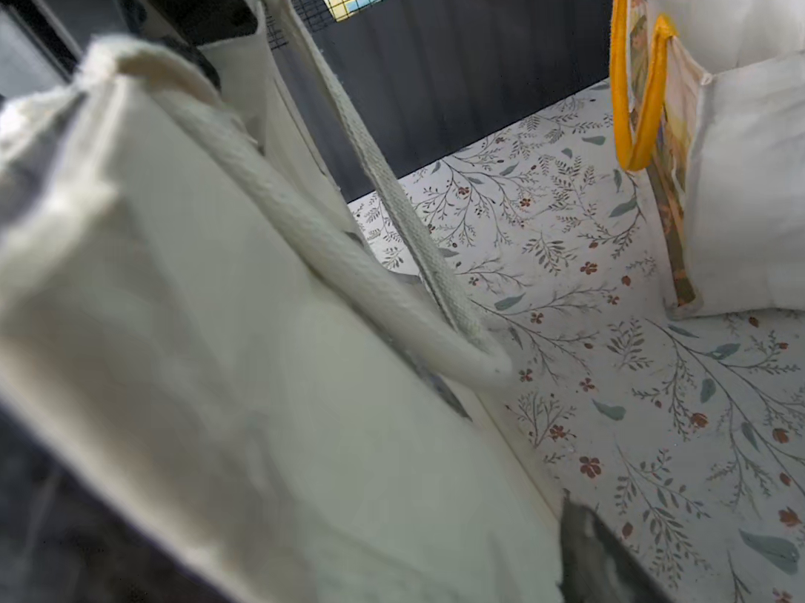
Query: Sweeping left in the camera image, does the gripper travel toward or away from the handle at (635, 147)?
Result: Away from.
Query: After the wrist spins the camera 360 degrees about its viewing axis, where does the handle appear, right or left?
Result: Right.
